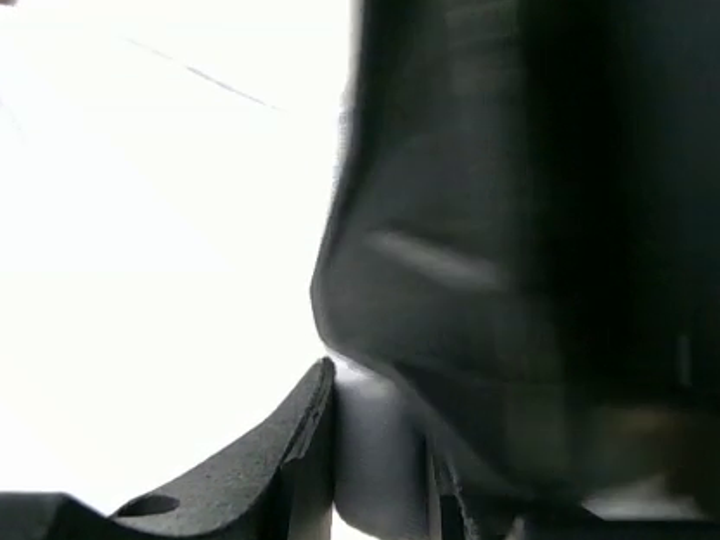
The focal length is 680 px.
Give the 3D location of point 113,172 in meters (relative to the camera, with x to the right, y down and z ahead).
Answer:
(-0.061, -0.024, 0.175)

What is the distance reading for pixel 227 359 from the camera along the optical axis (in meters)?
0.179

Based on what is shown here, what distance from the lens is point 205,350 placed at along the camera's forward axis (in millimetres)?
180

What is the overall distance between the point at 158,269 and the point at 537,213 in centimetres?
13.2

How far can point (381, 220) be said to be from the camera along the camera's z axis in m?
0.091

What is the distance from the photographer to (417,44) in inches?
2.89

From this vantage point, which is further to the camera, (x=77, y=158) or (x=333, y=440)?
(x=77, y=158)

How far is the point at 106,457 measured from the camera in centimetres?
18.9

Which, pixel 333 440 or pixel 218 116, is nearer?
pixel 333 440

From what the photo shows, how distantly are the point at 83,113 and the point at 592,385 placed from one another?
156 millimetres

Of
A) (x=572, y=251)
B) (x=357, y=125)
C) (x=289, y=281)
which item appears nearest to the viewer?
(x=572, y=251)

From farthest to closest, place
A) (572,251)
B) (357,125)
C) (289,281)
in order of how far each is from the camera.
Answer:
1. (289,281)
2. (357,125)
3. (572,251)

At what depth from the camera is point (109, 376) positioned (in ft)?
0.614

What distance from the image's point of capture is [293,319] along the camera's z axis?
0.174 m

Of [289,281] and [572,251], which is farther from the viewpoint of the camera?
[289,281]

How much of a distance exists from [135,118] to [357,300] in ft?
0.333

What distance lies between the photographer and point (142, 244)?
0.172m

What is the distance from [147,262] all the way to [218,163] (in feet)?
0.101

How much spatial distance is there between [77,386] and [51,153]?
0.063 meters

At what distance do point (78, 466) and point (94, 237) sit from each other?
0.066m

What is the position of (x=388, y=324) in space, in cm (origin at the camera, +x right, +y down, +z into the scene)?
(0.4, 0.8, 9.3)

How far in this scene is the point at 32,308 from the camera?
7.18 inches

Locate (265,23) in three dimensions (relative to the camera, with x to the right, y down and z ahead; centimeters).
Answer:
(-2.3, -6.1, 17.4)
